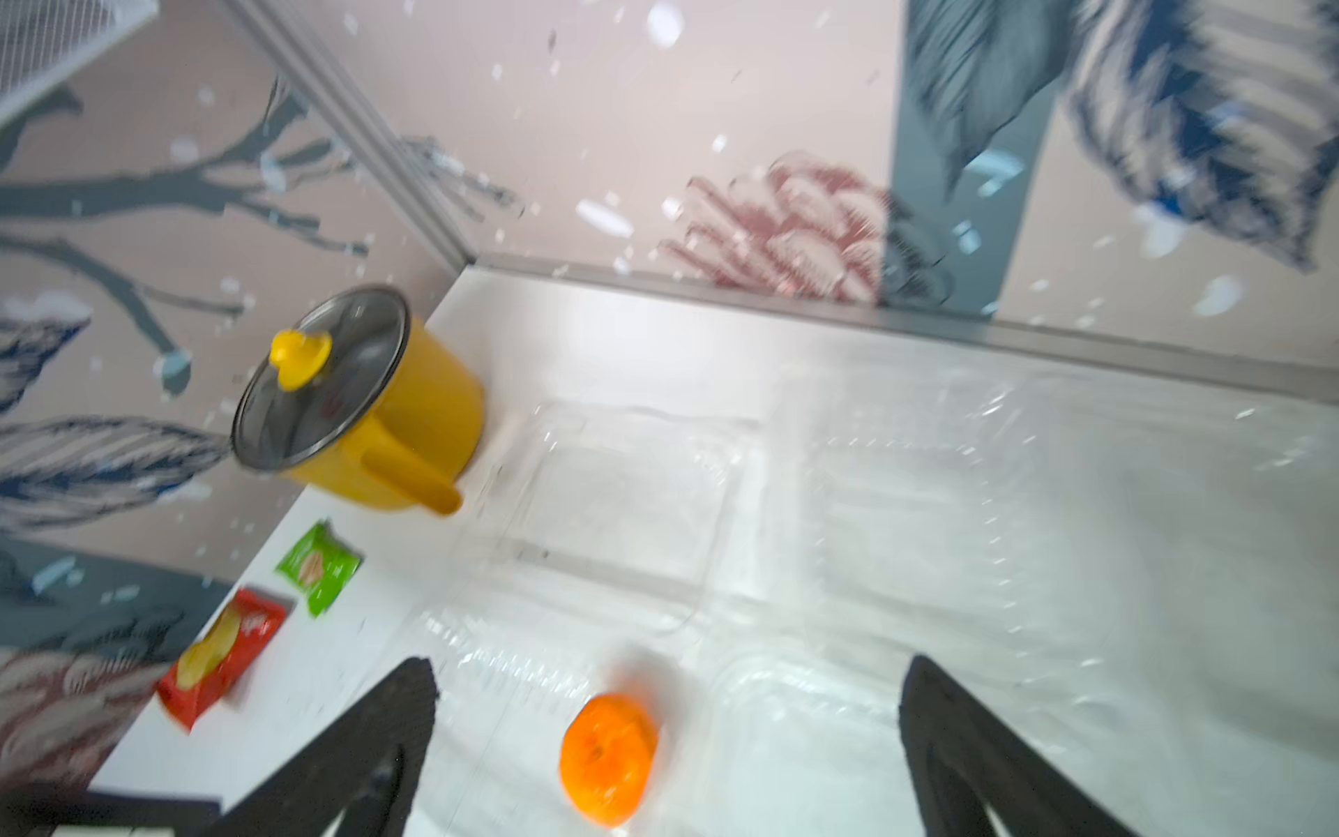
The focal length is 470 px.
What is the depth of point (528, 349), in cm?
50.9
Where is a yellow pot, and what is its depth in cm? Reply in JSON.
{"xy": [360, 411], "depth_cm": 34.7}
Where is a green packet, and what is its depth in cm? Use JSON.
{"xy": [318, 565], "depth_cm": 43.5}
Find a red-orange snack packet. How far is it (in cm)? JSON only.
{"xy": [202, 675], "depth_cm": 39.2}
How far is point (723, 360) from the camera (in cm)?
42.1
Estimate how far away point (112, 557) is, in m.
0.449
